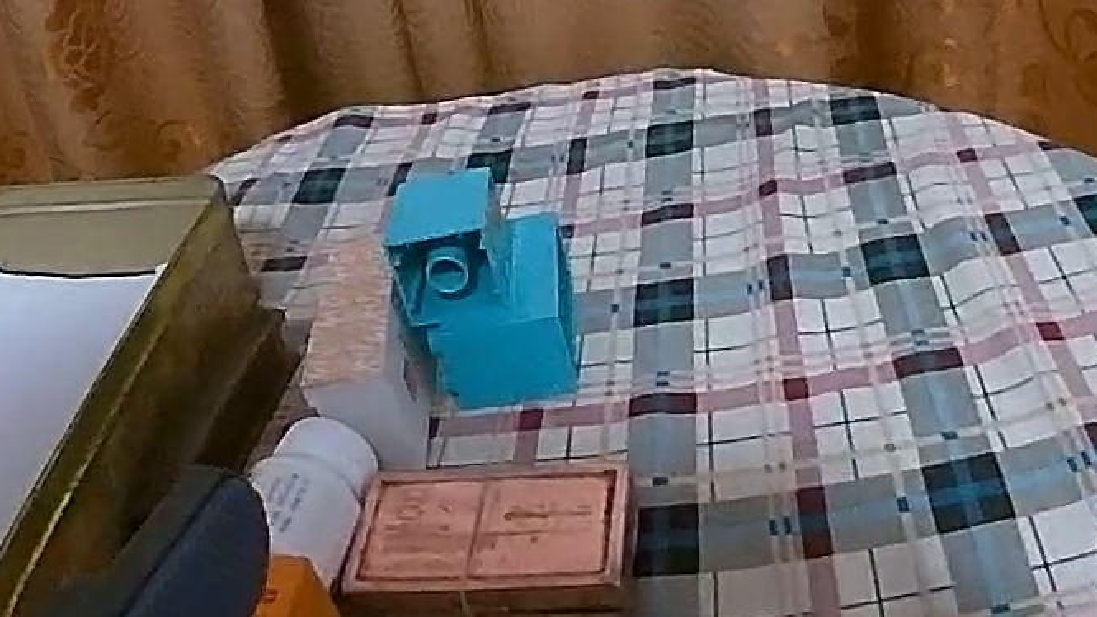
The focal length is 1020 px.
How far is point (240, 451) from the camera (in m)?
0.300
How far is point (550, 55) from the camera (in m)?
0.545
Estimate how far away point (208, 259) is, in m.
0.344
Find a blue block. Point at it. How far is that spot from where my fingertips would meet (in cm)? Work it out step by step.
Where the fingertips would meet: pixel (689, 463), depth ≈ 12.9 cm
Blue block: pixel (500, 355), depth ≈ 30.7 cm
Forward = object depth - fingertip depth = 30.7 - 12.9 = 17.8 cm
Right of the fingertips ≈ -5.7 cm
Down from the fingertips ≈ 1.6 cm
Total distance = √(forward² + right² + down²) = √(17.8² + (-5.7)² + 1.6²) = 18.8 cm
